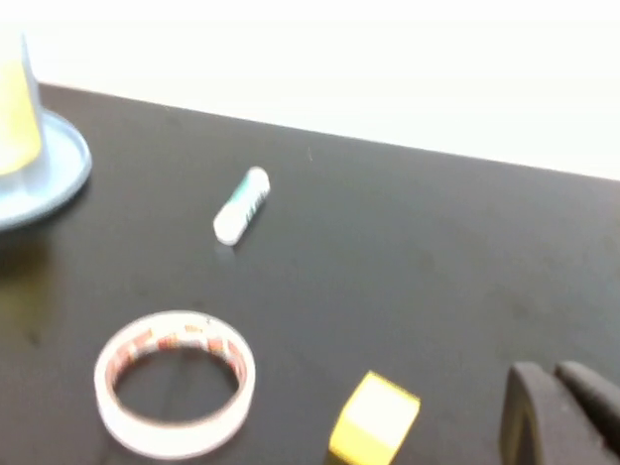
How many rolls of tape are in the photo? One
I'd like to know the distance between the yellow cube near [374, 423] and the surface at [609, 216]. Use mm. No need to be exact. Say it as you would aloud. four hundred seventeen millimetres
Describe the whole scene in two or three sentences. A dark tabletop stands against a bright white background, with a ring-shaped roll of tape, a yellow block and a small white and teal cylindrical item on it. At the left edge, a light blue round dish-like object with something yellow above it is partly in view. Dark gripper fingers show at the bottom right.
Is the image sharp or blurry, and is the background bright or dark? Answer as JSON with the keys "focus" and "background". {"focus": "blurry", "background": "bright"}
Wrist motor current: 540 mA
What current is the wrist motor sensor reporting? 540 mA
